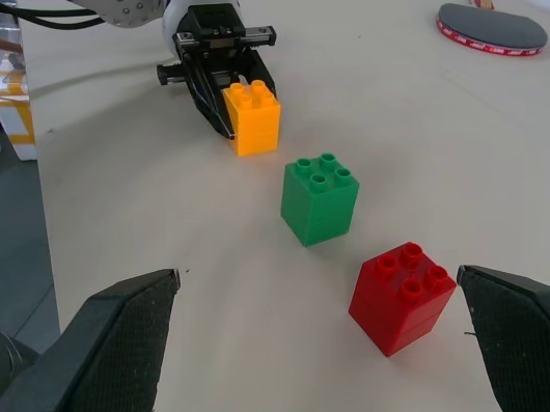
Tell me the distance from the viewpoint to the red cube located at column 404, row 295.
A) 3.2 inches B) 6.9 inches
B
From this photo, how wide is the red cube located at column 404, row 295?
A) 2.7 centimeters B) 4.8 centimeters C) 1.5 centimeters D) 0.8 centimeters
B
